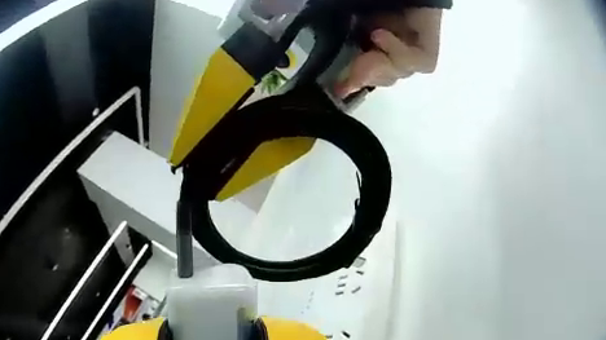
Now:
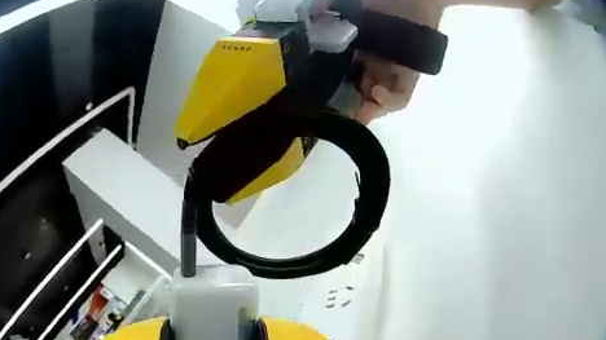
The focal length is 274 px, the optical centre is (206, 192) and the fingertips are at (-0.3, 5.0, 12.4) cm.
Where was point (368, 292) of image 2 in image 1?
[379, 280]
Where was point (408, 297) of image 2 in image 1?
[420, 283]
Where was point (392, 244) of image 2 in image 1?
[405, 220]
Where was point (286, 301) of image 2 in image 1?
[287, 298]
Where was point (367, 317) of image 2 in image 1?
[377, 308]
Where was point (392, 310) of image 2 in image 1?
[405, 299]
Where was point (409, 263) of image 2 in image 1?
[422, 249]
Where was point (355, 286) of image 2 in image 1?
[365, 271]
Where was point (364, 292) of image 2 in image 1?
[375, 280]
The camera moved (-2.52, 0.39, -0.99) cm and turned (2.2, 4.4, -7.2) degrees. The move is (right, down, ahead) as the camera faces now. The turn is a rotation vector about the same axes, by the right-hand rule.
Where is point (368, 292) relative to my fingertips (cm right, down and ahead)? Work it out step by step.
In image 1: (379, 280)
Lens distortion: too large to triangulate
Estimated depth ≈ 18.4 cm
Right of the camera ≈ 13.2 cm
Down from the camera ≈ 8.2 cm
Offset = (right, down, depth) - fingertips = (13.2, 8.2, 18.4) - (-0.3, 5.0, 12.4) = (13.5, 3.2, 6.0) cm
Between the fingers? no
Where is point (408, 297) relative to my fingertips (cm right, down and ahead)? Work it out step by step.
In image 1: (420, 283)
Lens distortion: too large to triangulate
Estimated depth ≈ 13.8 cm
Right of the camera ≈ 13.7 cm
Down from the camera ≈ 7.2 cm
Offset = (right, down, depth) - fingertips = (13.7, 7.2, 13.8) - (-0.3, 5.0, 12.4) = (14.0, 2.2, 1.4) cm
Between the fingers? no
